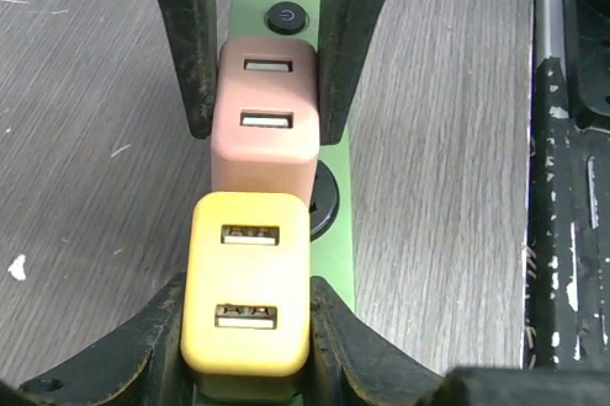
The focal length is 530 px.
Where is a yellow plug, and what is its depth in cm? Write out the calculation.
Position in the image: (244, 318)
Opposite edges: (245, 193), (245, 400)
Span in pixels = 400 - 193 = 207 px
True span ≈ 4.4 cm
Distance = focal length · true span / span in pixels = 530 · 4.4 / 207 = 11.3 cm
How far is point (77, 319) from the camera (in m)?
0.19
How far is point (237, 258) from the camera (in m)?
0.11
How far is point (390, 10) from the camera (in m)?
0.29
